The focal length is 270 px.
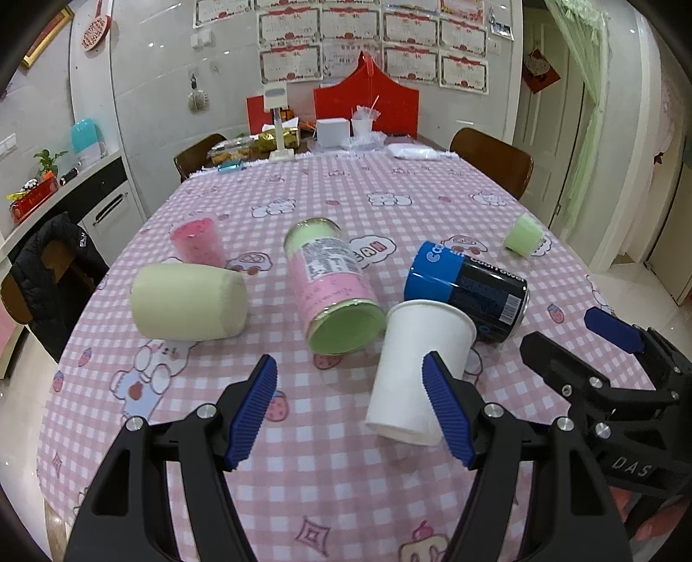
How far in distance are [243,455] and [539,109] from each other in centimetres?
249.5

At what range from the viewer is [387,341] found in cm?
18.5

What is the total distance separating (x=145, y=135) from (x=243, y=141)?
784 mm

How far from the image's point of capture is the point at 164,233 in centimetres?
40.9

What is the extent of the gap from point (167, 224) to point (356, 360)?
46.5 centimetres

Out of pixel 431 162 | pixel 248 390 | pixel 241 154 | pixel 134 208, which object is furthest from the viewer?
pixel 134 208

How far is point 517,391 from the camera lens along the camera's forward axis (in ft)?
0.635

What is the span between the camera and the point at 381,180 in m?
0.527

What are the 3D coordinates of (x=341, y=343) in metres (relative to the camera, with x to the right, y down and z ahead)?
(-0.006, 0.044, 0.215)

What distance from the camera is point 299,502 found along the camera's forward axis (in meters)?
0.139

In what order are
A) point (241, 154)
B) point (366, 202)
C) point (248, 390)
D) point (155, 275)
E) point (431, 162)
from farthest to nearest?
point (241, 154), point (431, 162), point (366, 202), point (155, 275), point (248, 390)

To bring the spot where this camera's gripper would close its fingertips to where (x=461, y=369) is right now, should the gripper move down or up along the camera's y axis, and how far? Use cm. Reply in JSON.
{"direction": "down", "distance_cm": 2.2}

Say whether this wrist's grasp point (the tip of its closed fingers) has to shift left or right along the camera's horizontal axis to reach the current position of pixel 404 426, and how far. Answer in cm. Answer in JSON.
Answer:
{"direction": "right", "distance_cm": 3.2}

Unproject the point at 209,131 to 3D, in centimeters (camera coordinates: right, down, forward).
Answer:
(-66.6, -75.6, 98.5)

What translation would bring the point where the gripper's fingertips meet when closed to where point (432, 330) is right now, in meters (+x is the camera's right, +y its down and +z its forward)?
(0.055, -0.008, 0.038)

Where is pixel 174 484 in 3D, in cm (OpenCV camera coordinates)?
(-13.9, 15.6, 13.4)

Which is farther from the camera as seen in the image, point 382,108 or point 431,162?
point 382,108

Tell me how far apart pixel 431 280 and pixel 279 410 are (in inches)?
6.63

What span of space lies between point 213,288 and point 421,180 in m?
0.491

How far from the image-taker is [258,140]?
739 millimetres

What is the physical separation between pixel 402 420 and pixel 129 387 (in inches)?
10.39

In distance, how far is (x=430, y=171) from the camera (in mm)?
585

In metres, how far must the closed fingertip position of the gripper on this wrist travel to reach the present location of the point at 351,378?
0.094

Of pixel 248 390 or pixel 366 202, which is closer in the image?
pixel 248 390

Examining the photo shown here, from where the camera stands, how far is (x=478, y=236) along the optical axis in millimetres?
372

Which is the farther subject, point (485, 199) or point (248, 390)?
point (485, 199)

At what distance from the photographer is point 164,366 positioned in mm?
215
